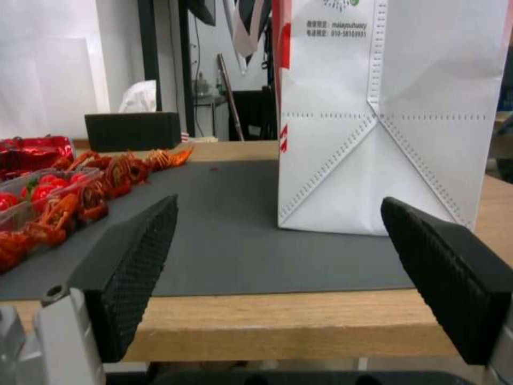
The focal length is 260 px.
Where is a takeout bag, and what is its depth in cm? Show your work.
Position in the image: (389, 83)
Edges: (278, 117), (494, 117)
Span in the image = 494 - 278 = 216 px
Actual span ≈ 19.6 cm
Depth = focal length · actual span / span in the image = 260 · 19.6 / 216 = 23.6 cm
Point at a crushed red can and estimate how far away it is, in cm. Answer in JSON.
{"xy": [24, 155], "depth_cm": 44.9}
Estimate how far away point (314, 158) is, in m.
0.269
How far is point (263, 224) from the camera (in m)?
0.310
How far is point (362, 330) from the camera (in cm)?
17.6
